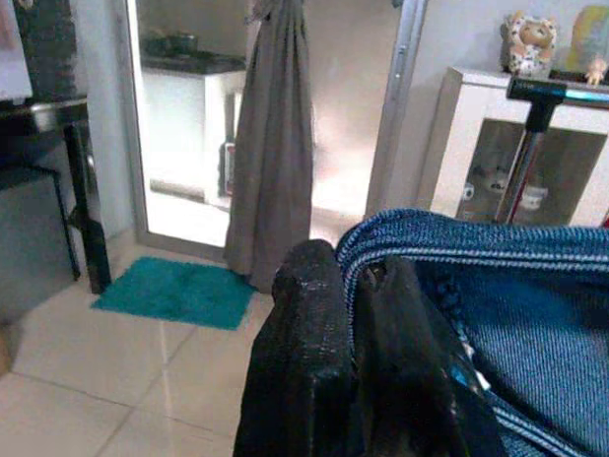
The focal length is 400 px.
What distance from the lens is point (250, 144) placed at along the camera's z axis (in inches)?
46.21

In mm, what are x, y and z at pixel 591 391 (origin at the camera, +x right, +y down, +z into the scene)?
(70, 40, 96)

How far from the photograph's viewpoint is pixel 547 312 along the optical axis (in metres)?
0.101

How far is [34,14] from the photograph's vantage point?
3.008 ft

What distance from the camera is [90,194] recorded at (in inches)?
48.90

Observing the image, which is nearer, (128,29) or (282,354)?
(282,354)

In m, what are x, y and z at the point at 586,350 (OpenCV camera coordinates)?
(0.071, 0.031, 0.099)

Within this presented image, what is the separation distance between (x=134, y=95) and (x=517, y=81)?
50.98 inches

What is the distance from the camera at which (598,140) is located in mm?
821

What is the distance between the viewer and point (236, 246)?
1344 millimetres

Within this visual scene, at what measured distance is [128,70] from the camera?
1.345 meters

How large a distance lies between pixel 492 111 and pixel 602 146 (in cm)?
24.0

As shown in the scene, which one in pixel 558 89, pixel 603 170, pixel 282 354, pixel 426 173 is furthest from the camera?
pixel 426 173

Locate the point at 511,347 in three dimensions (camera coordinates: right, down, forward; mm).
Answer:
(53, 30, 100)

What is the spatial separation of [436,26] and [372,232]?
3.931ft

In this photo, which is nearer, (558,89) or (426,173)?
(558,89)

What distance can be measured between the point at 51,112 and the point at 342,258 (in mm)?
1175

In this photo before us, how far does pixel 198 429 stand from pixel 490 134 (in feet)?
3.196

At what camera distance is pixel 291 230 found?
1277 mm

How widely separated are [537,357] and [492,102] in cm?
85.4

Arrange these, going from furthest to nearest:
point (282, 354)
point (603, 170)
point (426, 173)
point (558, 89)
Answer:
point (426, 173)
point (603, 170)
point (558, 89)
point (282, 354)

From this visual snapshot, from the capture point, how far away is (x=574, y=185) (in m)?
0.879

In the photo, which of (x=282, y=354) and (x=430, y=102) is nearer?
(x=282, y=354)
